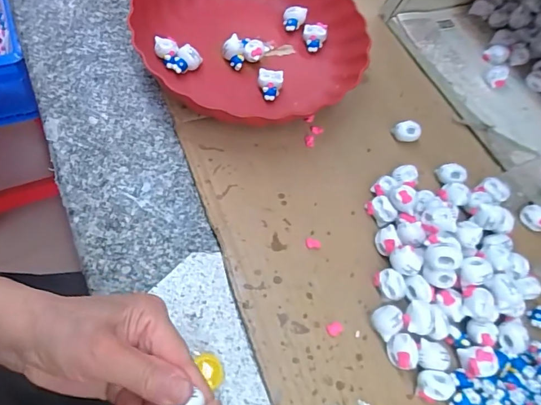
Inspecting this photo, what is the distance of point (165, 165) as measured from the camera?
40.0cm

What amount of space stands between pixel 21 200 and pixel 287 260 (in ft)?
2.751

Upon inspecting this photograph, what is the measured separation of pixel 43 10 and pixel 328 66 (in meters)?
0.338

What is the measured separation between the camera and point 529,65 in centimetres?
53.0

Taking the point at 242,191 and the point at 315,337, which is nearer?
the point at 315,337

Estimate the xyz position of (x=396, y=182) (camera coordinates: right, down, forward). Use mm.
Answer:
(117, -21, 416)

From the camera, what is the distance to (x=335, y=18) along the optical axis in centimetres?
47.8

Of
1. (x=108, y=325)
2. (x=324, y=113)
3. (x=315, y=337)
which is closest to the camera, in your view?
(x=108, y=325)

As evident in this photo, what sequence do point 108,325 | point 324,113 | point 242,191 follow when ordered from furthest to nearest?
point 324,113, point 242,191, point 108,325

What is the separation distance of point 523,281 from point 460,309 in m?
0.071

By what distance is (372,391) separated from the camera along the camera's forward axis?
13.92 inches

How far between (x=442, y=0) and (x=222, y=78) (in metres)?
0.305

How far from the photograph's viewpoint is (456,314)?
377 millimetres

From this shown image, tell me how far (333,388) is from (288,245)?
0.116 metres

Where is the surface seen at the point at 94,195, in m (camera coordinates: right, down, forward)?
(-0.162, -0.006, 0.371)

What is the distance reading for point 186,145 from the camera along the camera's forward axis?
406 millimetres

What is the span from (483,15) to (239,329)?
1.659ft

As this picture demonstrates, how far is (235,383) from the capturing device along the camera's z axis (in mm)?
330

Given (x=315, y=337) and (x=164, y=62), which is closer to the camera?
(x=315, y=337)

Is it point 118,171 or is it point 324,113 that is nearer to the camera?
point 118,171

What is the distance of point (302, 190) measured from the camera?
0.412 metres

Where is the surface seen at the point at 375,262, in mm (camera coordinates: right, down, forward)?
(92, 52, 398)

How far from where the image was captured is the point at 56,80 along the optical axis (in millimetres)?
413
